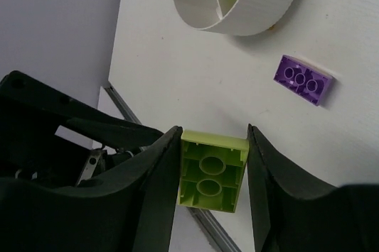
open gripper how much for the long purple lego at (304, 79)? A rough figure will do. approx. 3 cm
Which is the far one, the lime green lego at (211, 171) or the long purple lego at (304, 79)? the long purple lego
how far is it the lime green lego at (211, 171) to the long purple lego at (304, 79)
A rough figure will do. approx. 20 cm
